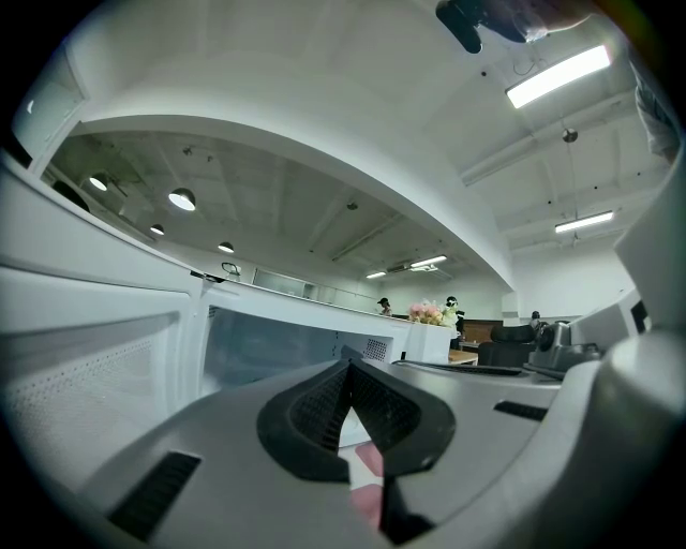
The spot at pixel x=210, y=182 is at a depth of 2.8 meters.
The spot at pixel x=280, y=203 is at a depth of 3.6 meters.
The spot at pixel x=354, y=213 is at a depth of 3.6 meters.
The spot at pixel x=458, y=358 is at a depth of 1.4 meters.
